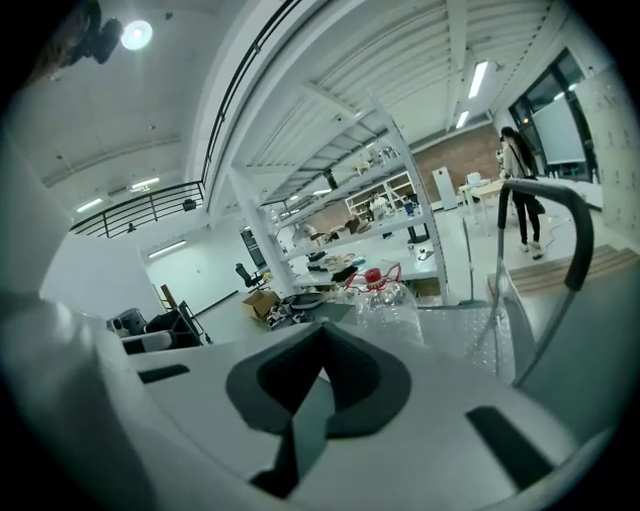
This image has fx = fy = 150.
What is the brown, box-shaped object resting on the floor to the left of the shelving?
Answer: A cardboard box
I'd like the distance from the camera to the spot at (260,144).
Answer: 6.9 ft
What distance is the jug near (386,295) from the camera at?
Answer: 1.6 ft
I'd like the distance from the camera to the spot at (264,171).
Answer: 9.3 ft
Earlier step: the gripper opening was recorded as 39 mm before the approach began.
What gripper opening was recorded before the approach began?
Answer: 39 mm
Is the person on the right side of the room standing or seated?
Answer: Standing
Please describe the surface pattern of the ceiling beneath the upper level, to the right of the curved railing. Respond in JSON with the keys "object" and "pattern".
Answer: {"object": "ceiling", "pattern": "parallel ridges"}
